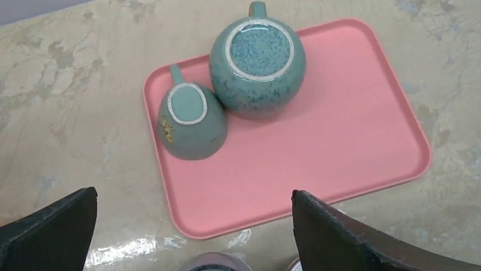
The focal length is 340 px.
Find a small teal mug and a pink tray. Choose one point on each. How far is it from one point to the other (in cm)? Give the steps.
Small teal mug: pixel (256, 54), depth ≈ 34.5 cm
Pink tray: pixel (348, 139), depth ≈ 39.8 cm
Difference in the image plane ≈ 14.6 cm
Depth difference = 39.8 - 34.5 = 5.3 cm
Distance = √(difference in the image plane² + depth difference²) = √(14.6² + 5.3²) = 15.5 cm
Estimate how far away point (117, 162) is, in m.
0.408
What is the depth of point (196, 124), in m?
0.350
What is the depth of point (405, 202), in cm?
37.7
